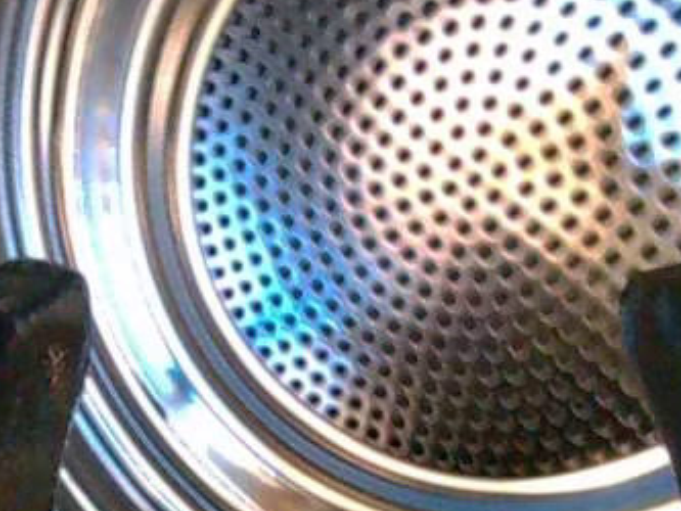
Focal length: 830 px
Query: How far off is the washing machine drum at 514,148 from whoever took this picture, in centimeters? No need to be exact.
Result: 43 centimeters
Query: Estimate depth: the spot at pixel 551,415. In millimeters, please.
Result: 425 millimeters
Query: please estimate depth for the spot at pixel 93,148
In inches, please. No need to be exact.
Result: 17 inches
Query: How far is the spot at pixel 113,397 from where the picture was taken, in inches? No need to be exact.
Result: 17 inches
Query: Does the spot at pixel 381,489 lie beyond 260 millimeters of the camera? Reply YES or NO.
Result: YES
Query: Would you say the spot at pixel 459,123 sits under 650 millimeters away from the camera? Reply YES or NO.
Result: YES
